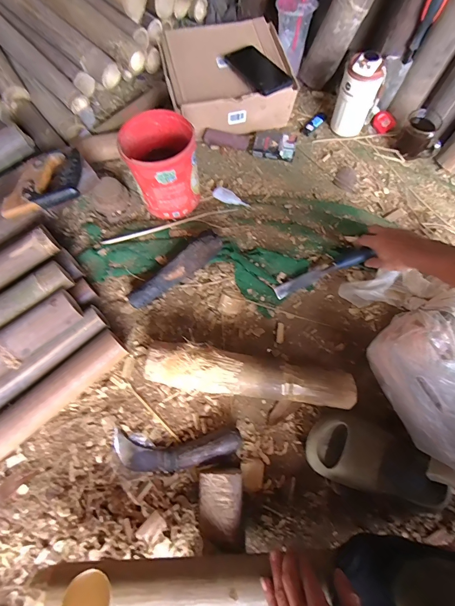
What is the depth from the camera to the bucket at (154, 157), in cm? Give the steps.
Opposite edges: (159, 108), (159, 219)
Real span parallel to the image plane ≈ 22.7 cm
Apparent span = 219 - 108 = 111 px
Focal length ≈ 320 px
Distance from the camera = focal length · real span / apparent span = 320 · 22.7 / 111 = 65.4 cm
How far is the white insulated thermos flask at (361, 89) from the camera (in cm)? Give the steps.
Opposite edges: (375, 51), (338, 136)
Real span parallel to the image plane ≈ 20.9 cm
Apparent span = √((375 - 338)² + (136 - 51)²) = 93 px
Distance from the camera = focal length · real span / apparent span = 320 · 20.9 / 93 = 71.9 cm
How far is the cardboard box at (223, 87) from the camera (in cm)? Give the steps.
Opposite edges: (167, 89), (292, 72)
Real span parallel to the image plane ≈ 30.5 cm
Apparent span = √((292 - 167)² + (89 - 72)²) = 126 px
Distance from the camera = focal length · real span / apparent span = 320 · 30.5 / 126 = 77.5 cm
